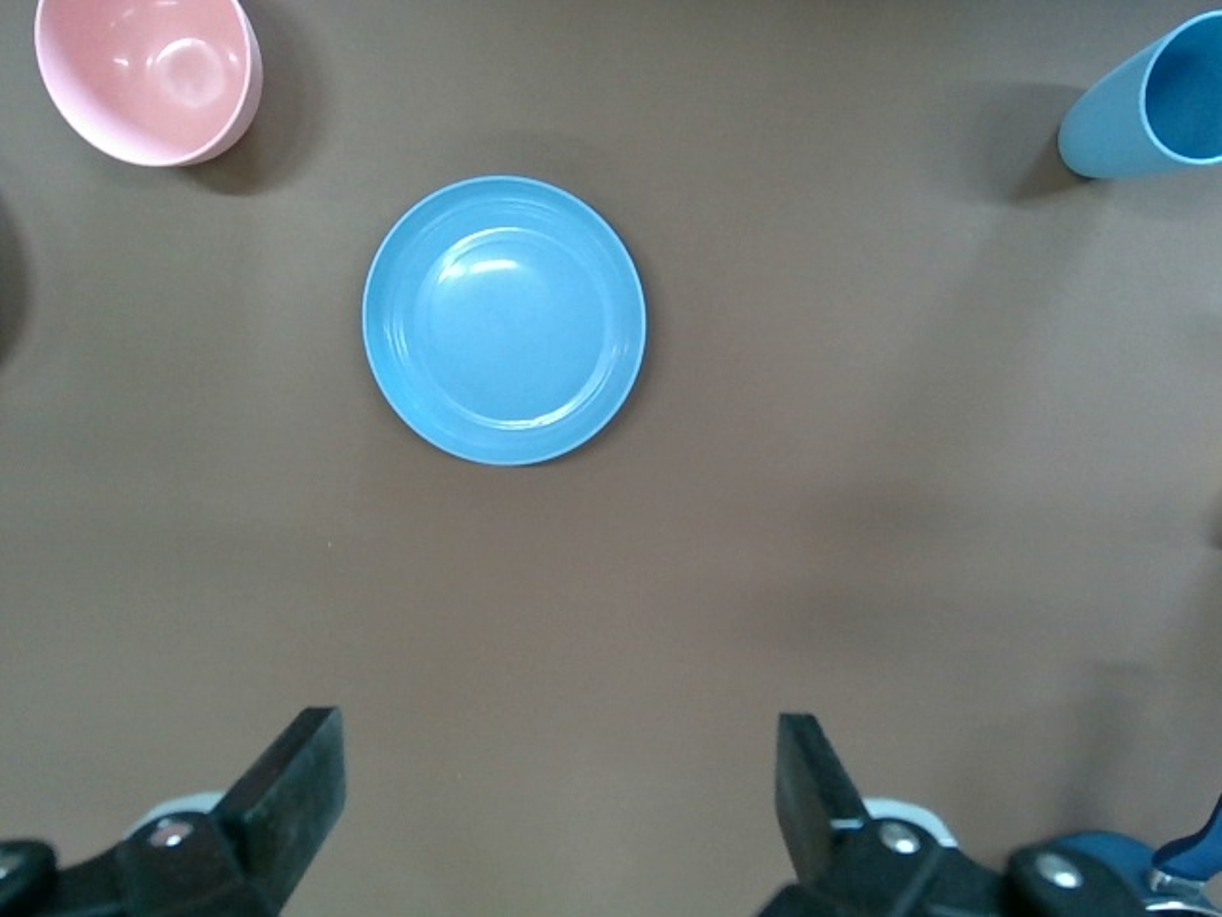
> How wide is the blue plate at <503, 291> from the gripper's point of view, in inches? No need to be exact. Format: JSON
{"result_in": 8}
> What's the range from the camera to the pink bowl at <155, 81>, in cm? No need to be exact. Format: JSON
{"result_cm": 50}
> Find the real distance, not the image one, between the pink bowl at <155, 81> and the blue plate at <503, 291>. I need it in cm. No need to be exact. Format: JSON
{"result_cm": 28}
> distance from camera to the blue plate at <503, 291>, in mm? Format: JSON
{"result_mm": 531}
